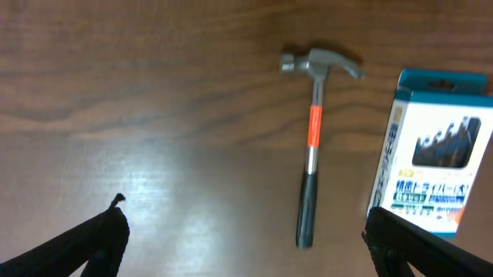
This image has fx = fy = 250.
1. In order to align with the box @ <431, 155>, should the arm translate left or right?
Right!
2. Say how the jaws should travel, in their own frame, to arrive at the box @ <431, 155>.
You'd move 15 cm to the right, 3 cm down and 11 cm forward.
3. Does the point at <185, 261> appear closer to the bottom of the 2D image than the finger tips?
Yes.
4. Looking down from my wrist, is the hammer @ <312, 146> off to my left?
No.
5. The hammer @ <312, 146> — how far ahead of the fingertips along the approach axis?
12 cm from the fingertips.
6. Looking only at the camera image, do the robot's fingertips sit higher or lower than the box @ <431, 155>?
The robot's fingertips are lower in the camera image.
